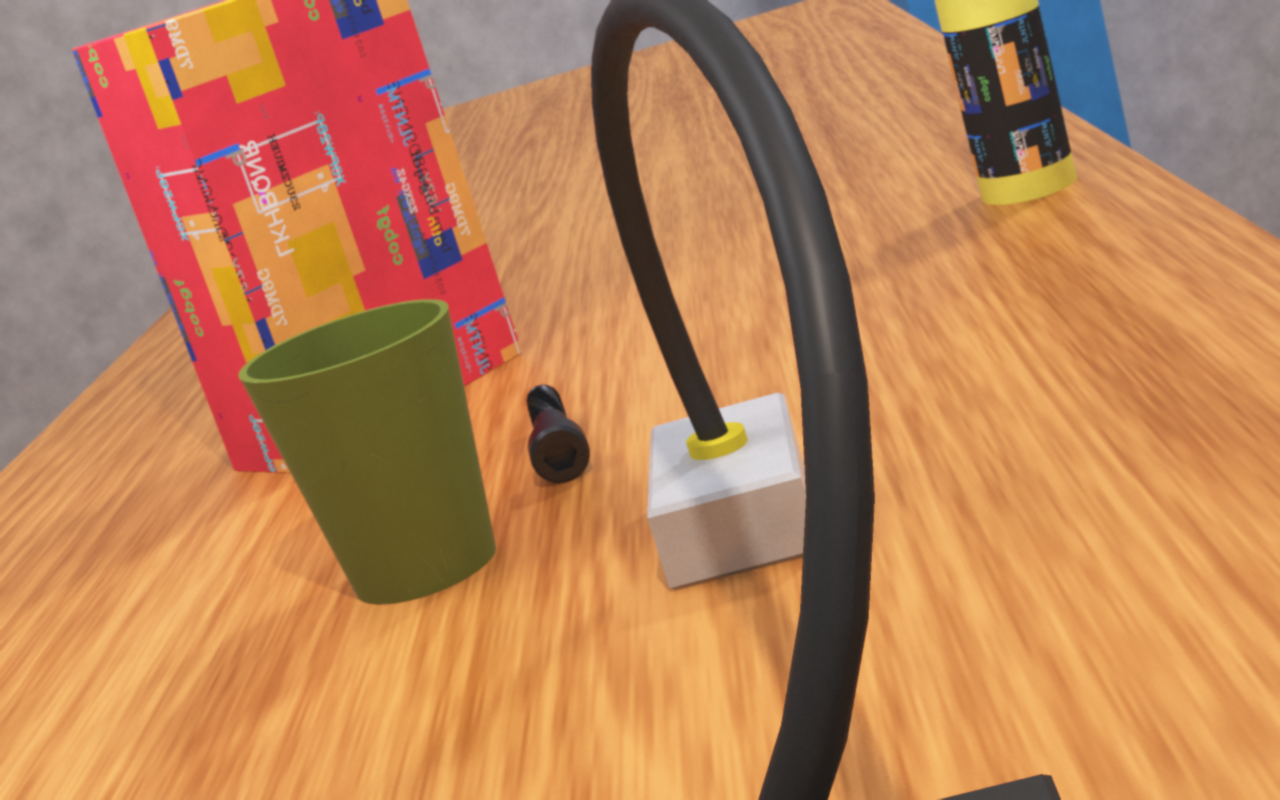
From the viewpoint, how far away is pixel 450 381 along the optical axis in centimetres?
63.3

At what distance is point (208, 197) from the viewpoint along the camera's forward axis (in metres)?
0.795

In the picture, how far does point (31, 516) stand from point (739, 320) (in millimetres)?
383

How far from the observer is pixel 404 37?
878 mm

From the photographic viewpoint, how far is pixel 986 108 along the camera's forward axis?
0.919 meters

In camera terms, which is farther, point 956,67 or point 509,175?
point 509,175

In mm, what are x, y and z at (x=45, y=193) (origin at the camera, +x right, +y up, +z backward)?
(-1043, 362, -3064)

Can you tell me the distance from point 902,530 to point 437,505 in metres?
0.170

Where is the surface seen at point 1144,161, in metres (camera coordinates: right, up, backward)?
(0.270, 0.128, -0.936)

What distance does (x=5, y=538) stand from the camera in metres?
0.887

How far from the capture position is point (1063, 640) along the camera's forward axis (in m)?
0.475

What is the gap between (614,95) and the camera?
19.72 inches

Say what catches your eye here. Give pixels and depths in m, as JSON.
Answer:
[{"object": "box", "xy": [292, 184], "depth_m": 0.829}]

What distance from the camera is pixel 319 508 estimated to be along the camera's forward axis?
2.089 ft

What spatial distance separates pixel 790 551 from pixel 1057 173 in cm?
42.8

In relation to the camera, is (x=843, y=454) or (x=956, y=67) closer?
(x=843, y=454)

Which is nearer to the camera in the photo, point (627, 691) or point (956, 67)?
point (627, 691)

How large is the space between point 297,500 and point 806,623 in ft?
1.829
